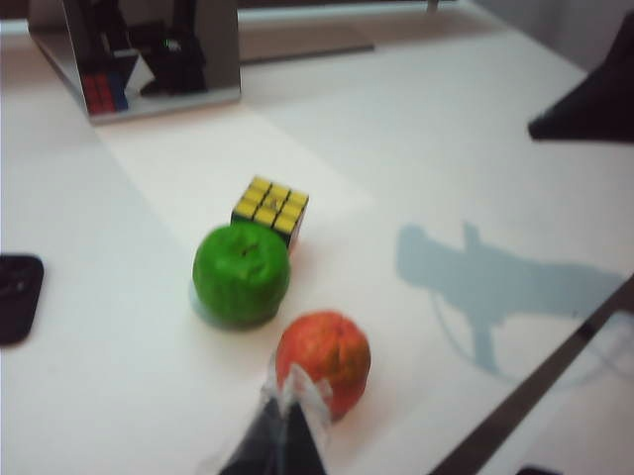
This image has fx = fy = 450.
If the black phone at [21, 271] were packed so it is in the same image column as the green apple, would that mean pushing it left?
no
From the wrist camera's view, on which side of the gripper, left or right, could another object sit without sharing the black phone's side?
right
